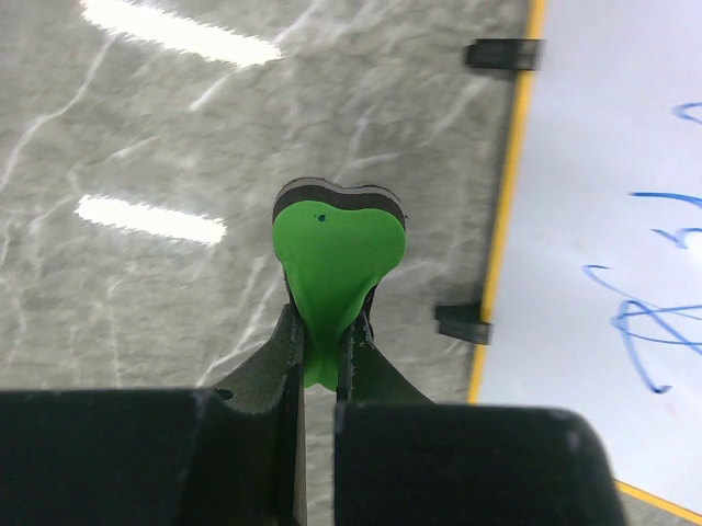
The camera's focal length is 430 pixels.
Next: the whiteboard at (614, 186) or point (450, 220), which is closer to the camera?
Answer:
whiteboard at (614, 186)
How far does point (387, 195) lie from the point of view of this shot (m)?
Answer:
0.122
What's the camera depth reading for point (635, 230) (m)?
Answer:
0.200
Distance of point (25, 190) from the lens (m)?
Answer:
0.212
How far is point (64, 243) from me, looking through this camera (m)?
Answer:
0.225
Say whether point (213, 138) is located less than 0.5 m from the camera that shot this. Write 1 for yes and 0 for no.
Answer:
1
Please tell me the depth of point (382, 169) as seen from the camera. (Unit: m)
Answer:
0.236
